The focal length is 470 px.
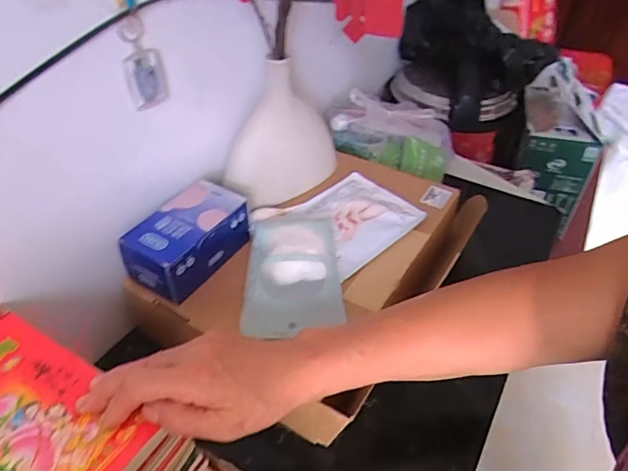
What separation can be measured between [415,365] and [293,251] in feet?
0.595

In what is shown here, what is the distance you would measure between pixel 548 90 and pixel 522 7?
640mm

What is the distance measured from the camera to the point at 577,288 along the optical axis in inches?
14.12

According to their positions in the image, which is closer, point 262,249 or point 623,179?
point 262,249

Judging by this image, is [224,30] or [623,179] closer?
[224,30]

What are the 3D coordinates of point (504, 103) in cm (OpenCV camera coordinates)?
(34.5, -23.8, 84.6)

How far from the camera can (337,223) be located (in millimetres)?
560

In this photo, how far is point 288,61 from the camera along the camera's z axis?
50.9 cm

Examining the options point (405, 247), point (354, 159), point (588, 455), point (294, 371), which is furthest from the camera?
point (588, 455)

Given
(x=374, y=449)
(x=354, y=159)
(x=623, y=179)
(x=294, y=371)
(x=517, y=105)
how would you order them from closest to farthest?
(x=294, y=371) < (x=374, y=449) < (x=354, y=159) < (x=517, y=105) < (x=623, y=179)

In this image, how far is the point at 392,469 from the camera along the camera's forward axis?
0.453m

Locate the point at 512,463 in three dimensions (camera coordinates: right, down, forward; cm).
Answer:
(49.1, 56.3, 115.8)

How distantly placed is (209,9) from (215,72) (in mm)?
65

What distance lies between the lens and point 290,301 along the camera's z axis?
0.469 m

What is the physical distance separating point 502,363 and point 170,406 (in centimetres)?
25.8

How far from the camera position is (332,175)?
63.6 centimetres

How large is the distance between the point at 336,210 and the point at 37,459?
381mm

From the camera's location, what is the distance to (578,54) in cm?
144.4

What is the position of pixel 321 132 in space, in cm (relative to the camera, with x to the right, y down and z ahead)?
(0.9, -13.6, 61.8)

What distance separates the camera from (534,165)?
33.11 inches

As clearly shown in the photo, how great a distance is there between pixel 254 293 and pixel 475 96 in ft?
1.878

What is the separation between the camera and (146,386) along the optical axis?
0.311m

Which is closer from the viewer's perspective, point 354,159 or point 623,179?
point 354,159
